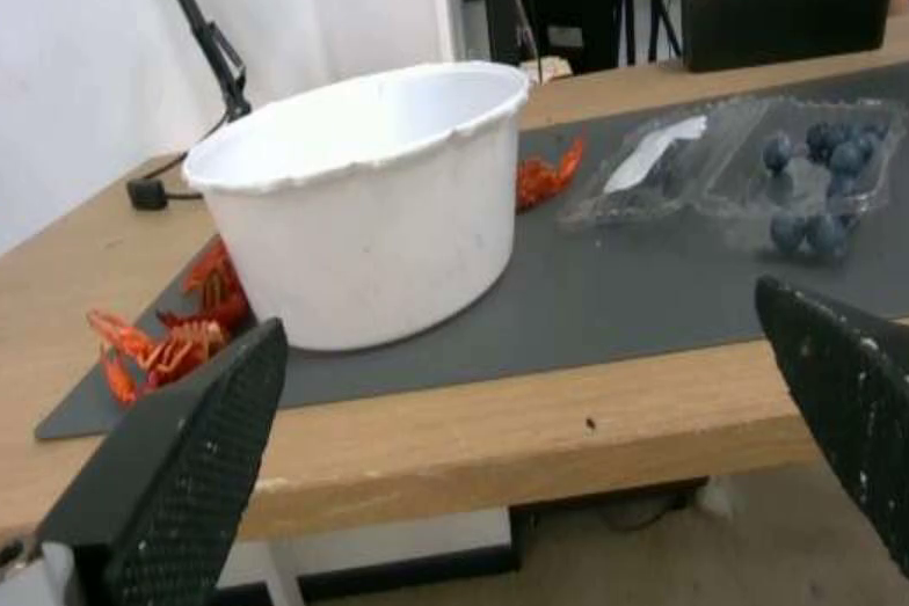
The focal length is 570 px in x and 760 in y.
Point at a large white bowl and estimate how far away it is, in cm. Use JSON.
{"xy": [368, 194], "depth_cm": 29.2}
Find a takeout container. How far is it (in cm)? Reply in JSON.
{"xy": [820, 175], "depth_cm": 42.5}
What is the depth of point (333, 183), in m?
0.287
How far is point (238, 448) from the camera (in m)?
0.095
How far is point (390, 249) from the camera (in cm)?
31.0
